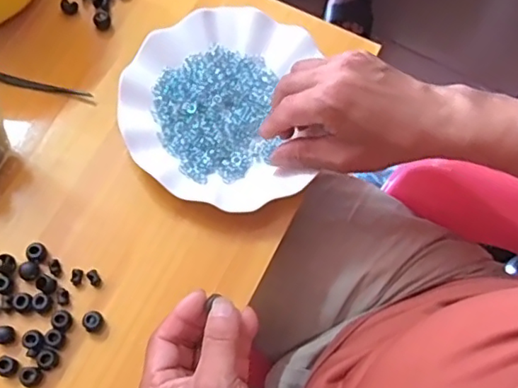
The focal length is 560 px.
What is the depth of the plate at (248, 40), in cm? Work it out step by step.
Edge pixels: (135, 54), (322, 54)
Real size ≈ 15.7 cm
Size in pixels = 322 − 135 = 187 px
Depth = focal length × real size ÷ size in pixels = 560 × 15.7 ÷ 187 = 47.0 cm
